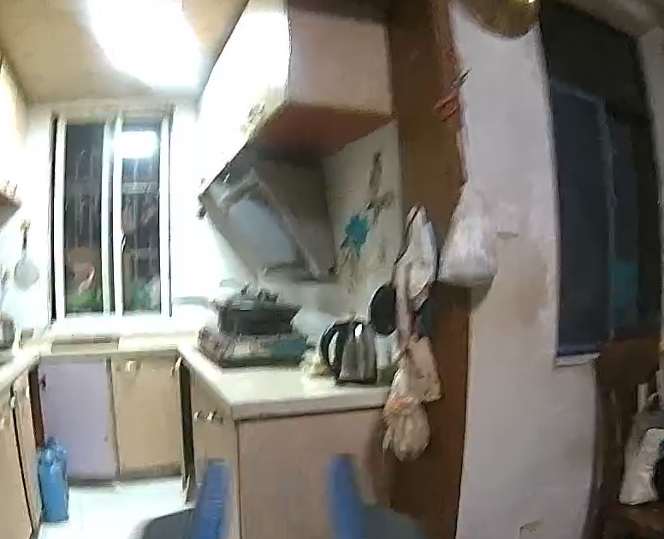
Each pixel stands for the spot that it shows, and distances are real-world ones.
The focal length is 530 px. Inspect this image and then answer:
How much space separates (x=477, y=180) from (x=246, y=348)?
3.557 ft

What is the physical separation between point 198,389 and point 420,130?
134.0 centimetres

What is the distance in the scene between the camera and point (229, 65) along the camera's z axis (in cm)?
224.5

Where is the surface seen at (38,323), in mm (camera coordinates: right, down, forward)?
(-1777, 286, 2842)

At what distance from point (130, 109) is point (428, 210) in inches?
96.89

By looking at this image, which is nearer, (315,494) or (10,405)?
(315,494)

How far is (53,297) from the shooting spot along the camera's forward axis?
9.786 feet

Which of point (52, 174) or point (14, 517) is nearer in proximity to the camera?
point (14, 517)

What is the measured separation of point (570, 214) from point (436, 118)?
0.598 m

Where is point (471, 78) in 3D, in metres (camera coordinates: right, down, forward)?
(0.403, -0.557, 1.413)

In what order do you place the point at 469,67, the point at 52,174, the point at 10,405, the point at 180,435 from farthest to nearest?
1. the point at 52,174
2. the point at 180,435
3. the point at 10,405
4. the point at 469,67

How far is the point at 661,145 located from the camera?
1950 mm

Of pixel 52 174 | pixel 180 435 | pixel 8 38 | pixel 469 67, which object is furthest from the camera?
pixel 52 174

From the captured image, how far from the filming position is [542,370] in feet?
4.894

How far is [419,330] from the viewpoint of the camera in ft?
4.735

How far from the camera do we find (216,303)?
7.076 feet

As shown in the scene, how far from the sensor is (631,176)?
6.150 ft

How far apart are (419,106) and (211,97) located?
5.199 ft

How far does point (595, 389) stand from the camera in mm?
1604

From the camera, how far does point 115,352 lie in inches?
103.54

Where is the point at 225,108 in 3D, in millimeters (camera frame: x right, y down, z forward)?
(-476, -761, 2341)

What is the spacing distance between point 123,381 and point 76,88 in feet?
5.813

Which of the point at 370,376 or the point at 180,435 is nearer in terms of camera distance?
the point at 370,376
